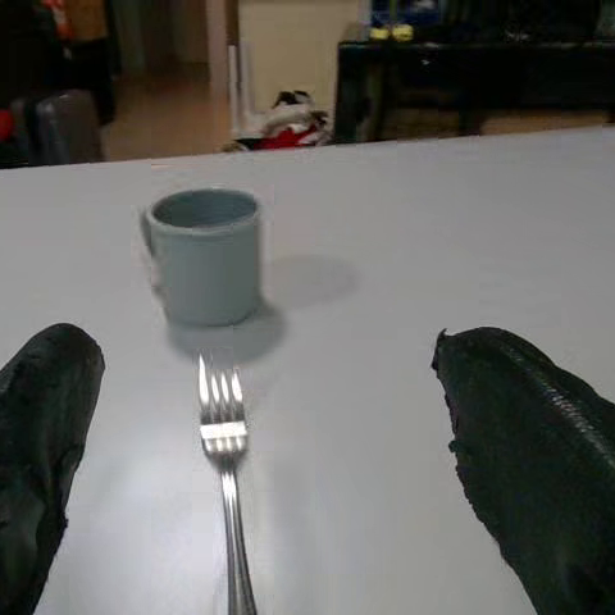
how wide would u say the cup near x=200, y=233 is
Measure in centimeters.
approx. 7.4 centimeters

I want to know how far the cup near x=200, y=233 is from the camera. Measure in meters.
approx. 0.328 meters

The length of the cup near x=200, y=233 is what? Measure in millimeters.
approx. 104 millimeters

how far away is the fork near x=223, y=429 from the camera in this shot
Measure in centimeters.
approx. 28.6 centimeters

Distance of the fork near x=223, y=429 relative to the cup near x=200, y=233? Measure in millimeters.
approx. 122 millimeters

